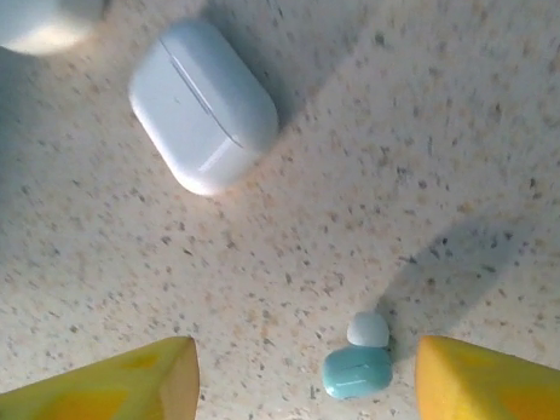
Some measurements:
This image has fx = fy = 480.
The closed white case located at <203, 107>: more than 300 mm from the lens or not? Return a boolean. false
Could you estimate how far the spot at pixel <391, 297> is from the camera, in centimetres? 14.4
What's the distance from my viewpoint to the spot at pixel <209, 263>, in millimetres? 179
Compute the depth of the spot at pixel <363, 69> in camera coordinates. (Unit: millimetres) 147
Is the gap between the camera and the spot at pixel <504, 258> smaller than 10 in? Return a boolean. true
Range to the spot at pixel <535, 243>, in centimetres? 12.3
